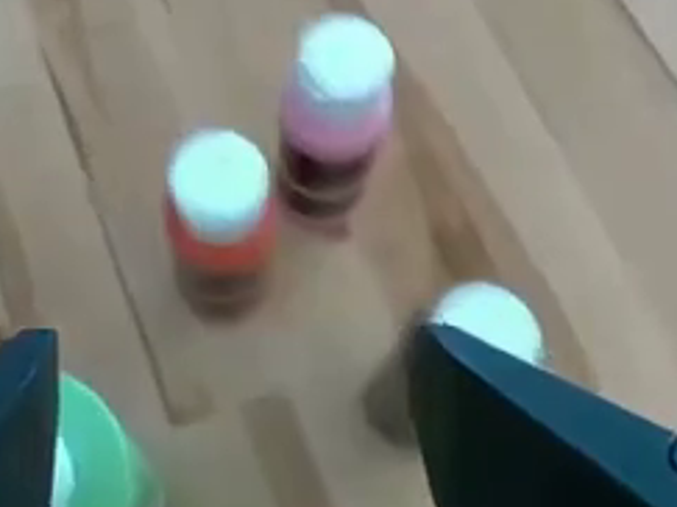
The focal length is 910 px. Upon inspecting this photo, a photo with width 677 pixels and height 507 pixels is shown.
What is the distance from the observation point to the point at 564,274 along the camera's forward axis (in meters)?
0.35

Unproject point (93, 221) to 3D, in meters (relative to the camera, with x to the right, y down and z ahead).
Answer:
(-0.095, -0.012, 0.339)

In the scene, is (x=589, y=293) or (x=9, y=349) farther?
(x=589, y=293)

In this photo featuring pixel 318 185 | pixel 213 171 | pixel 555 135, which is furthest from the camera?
pixel 555 135

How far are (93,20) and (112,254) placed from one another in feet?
0.34

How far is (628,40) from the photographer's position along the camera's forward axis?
0.39 metres

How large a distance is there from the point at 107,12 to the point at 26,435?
314mm

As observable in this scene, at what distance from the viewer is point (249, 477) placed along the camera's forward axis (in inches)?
12.43

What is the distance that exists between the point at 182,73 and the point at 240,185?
13.7cm

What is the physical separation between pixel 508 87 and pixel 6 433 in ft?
1.05

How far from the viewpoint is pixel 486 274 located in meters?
0.35

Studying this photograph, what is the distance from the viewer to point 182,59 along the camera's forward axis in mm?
365

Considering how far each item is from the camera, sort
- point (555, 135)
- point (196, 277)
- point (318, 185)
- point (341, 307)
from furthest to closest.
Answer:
point (555, 135) > point (341, 307) > point (318, 185) > point (196, 277)

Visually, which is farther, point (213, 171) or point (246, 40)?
point (246, 40)

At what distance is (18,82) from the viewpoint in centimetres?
35.4

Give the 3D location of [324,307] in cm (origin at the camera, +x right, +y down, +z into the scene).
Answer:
(-0.7, 2.0, 33.8)

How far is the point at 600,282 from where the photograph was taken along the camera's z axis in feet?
1.16

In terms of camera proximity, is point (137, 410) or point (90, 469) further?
point (137, 410)

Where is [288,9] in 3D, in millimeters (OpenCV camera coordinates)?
(-22, -102, 377)

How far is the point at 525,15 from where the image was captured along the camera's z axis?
386 millimetres

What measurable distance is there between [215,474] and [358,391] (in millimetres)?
58

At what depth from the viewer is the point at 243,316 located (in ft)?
1.09

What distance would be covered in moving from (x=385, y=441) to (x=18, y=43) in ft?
0.71
